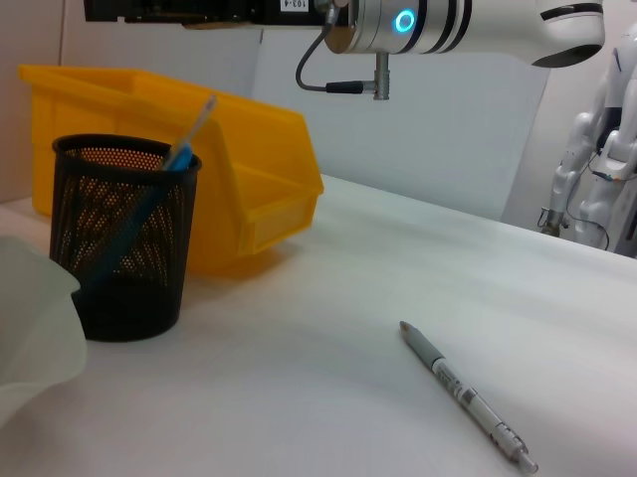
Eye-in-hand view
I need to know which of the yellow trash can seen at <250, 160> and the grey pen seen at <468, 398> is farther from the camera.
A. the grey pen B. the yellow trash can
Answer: B
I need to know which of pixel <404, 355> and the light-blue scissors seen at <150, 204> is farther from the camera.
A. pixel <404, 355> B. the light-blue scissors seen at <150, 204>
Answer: A
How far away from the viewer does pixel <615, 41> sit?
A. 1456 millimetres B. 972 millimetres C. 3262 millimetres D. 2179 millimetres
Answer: D
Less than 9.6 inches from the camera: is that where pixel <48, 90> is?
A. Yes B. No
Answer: B
